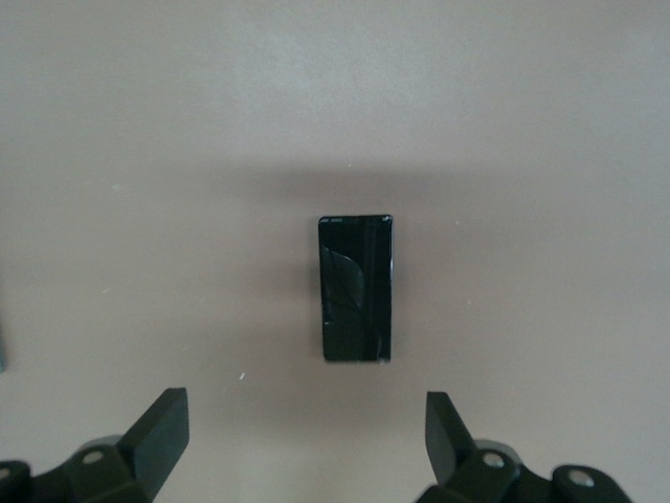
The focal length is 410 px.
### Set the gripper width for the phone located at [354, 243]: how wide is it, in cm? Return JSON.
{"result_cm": 6.9}

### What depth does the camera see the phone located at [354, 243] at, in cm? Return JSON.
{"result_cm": 38.6}

